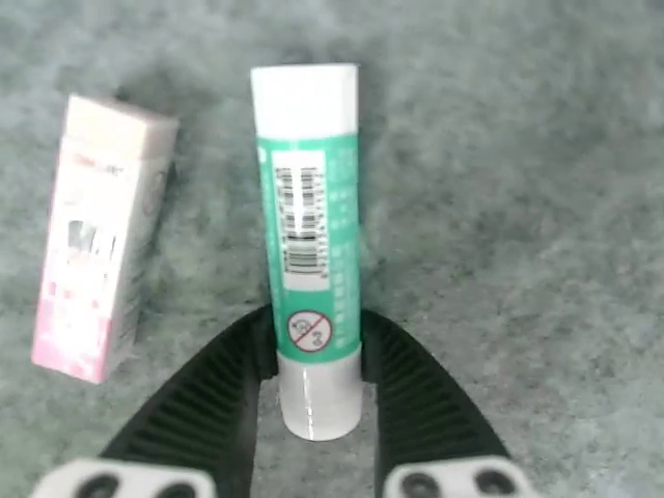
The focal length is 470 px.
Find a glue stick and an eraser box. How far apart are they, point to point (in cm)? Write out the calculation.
Glue stick: pixel (307, 208), depth ≈ 9.1 cm
Eraser box: pixel (100, 233), depth ≈ 9.4 cm
Gap across the image ≈ 4.2 cm
Depth gap = 9.4 − 9.1 = 0.3 cm
Distance = √(gap across the image² + depth gap²) = √(4.2² + 0.3²) = 4.2 cm
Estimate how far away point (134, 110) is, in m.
0.095
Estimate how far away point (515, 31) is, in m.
0.098
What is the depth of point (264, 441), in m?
0.133
